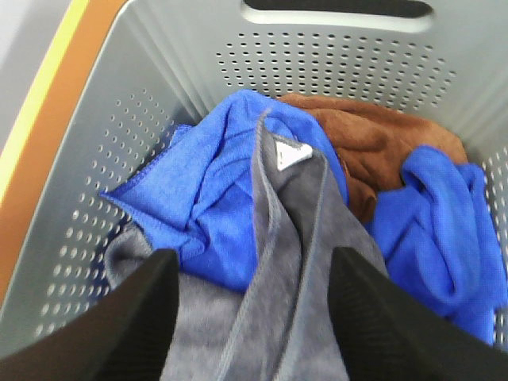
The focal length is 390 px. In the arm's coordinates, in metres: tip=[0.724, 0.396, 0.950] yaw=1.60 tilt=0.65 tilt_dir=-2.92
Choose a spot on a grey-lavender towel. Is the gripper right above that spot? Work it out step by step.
Grey-lavender towel: at (285, 262)
Where the gripper would land: (273, 279)
Offset right in the picture ~ 0.007 m
Offset up in the picture ~ 0.009 m
Picture right, in the arm's axes = (cos(yaw), sin(yaw)) = (cos(1.60), sin(1.60)) = (-0.029, 1.000)
Picture up, in the arm's axes = (-sin(yaw), cos(yaw)) = (-1.000, -0.029)
Move = offset right * picture right + offset up * picture up = 0.007 * (-0.029, 1.000) + 0.009 * (-1.000, -0.029) = (-0.009, 0.007) m
New position = tip + move = (0.724, 0.396) + (-0.009, 0.007) = (0.715, 0.403) m
Length of the move = sqrt((-0.009)**2 + 0.007**2) = 0.011 m
Lined up (within 0.02 m)? 0.011 < 0.02, so yes
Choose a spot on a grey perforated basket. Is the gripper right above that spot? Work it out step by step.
Grey perforated basket: at (159, 71)
Where the gripper would land: (273, 279)
Offset right in the picture ~ -0.082 m
Offset up in the picture ~ 0.141 m
Picture right, in the arm's axes = (cos(yaw), sin(yaw)) = (cos(1.60), sin(1.60)) = (-0.029, 1.000)
Picture up, in the arm's axes = (-sin(yaw), cos(yaw)) = (-1.000, -0.029)
Move = offset right * picture right + offset up * picture up = -0.082 * (-0.029, 1.000) + 0.141 * (-1.000, -0.029) = (-0.139, -0.086) m
New position = tip + move = (0.724, 0.396) + (-0.139, -0.086) = (0.585, 0.310) m
Length of the move = sqrt((-0.139)**2 + (-0.086)**2) = 0.163 m
Lined up (within 0.02 m)? 0.163 >= 0.02, so no
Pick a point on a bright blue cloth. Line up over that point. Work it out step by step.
Bright blue cloth: at (214, 182)
Where the gripper would land: (273, 279)
Offset right in the picture ~ -0.044 m
Offset up in the picture ~ 0.065 m
Picture right, in the arm's axes = (cos(yaw), sin(yaw)) = (cos(1.60), sin(1.60)) = (-0.029, 1.000)
Picture up, in the arm's axes = (-sin(yaw), cos(yaw)) = (-1.000, -0.029)
Move = offset right * picture right + offset up * picture up = -0.044 * (-0.029, 1.000) + 0.065 * (-1.000, -0.029) = (-0.064, -0.046) m
New position = tip + move = (0.724, 0.396) + (-0.064, -0.046) = (0.660, 0.350) m
Length of the move = sqrt((-0.064)**2 + (-0.046)**2) = 0.079 m
Lined up before moving (within 0.02 m)? 0.079 >= 0.02, so no
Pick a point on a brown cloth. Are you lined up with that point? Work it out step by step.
Brown cloth: at (372, 143)
Where the gripper would land: (273, 279)
Offset right in the picture ~ 0.074 m
Offset up in the picture ~ 0.107 m
Picture right, in the arm's axes = (cos(yaw), sin(yaw)) = (cos(1.60), sin(1.60)) = (-0.029, 1.000)
Picture up, in the arm's axes = (-sin(yaw), cos(yaw)) = (-1.000, -0.029)
Move = offset right * picture right + offset up * picture up = 0.074 * (-0.029, 1.000) + 0.107 * (-1.000, -0.029) = (-0.109, 0.071) m
New position = tip + move = (0.724, 0.396) + (-0.109, 0.071) = (0.615, 0.467) m
Length of the move = sqrt((-0.109)**2 + 0.071**2) = 0.130 m
Lined up (within 0.02 m)? 0.130 >= 0.02, so no
